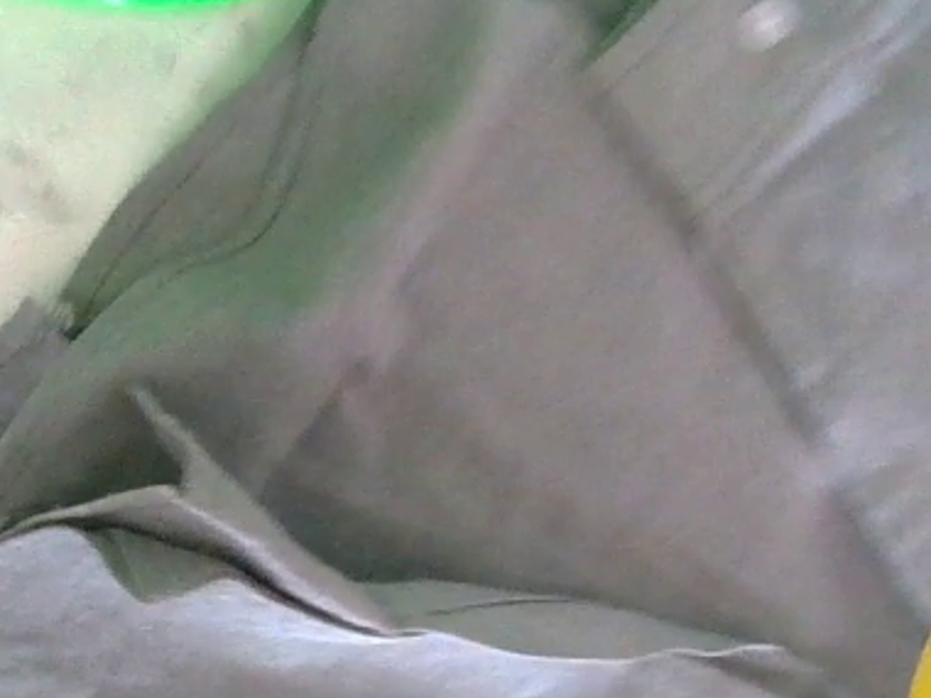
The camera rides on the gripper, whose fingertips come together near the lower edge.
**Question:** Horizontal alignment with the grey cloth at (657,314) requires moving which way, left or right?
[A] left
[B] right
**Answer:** B

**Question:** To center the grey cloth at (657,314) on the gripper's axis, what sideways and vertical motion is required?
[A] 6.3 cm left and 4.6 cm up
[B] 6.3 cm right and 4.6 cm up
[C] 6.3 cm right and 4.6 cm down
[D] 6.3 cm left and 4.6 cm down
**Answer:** C

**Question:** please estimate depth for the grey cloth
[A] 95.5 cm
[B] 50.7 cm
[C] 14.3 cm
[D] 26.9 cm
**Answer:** D

